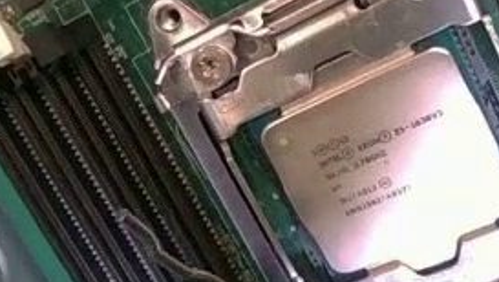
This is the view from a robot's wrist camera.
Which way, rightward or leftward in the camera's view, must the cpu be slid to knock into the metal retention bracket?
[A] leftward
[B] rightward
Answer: [A] leftward
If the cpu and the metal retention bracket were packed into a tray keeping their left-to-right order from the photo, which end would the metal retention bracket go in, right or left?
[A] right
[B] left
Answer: [B] left
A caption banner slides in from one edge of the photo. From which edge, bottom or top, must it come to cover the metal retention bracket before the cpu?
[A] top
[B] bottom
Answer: [A] top
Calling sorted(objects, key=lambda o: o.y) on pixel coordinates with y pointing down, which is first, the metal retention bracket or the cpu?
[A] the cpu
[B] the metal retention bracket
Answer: [B] the metal retention bracket
